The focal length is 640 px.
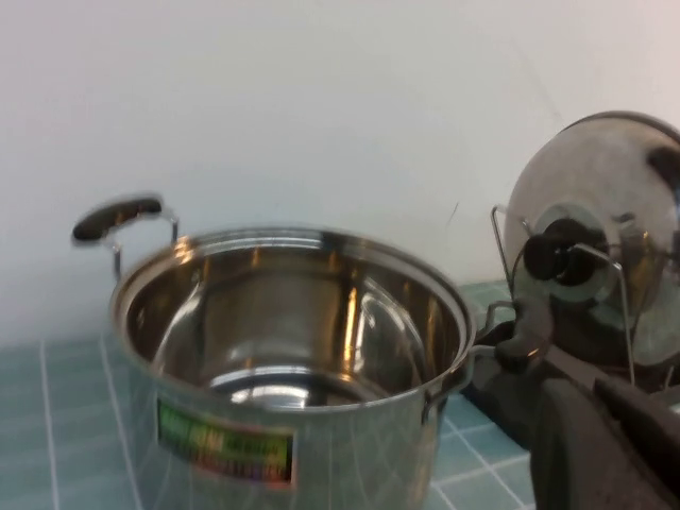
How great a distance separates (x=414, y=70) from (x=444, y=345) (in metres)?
0.33

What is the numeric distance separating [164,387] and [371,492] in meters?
0.14

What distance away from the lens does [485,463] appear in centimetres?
50.9

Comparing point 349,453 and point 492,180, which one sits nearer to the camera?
point 349,453

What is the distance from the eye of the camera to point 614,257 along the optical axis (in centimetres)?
51.5

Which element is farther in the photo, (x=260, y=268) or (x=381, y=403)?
(x=260, y=268)

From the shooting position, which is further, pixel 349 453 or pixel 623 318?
pixel 623 318

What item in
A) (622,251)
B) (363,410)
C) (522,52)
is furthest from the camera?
(522,52)

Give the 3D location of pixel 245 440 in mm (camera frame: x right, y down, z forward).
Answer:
(-48, 93, 340)

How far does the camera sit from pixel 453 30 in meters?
0.66

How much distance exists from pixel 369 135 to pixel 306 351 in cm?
24.5

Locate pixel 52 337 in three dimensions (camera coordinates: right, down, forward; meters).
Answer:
(-0.271, 0.070, 0.616)

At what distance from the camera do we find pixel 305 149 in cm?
64.5

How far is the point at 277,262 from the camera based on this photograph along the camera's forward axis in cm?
55.2

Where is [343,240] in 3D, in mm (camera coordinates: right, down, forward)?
(6, -20, 545)

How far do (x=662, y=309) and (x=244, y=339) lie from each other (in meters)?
0.34

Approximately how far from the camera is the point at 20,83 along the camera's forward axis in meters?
0.51

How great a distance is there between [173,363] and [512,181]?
0.48m

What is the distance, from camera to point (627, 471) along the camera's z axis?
80 mm

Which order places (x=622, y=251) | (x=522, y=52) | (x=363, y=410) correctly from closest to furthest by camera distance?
(x=363, y=410) < (x=622, y=251) < (x=522, y=52)

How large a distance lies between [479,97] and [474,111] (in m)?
0.02

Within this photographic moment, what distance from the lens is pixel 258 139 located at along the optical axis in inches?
24.37

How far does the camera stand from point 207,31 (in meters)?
0.56
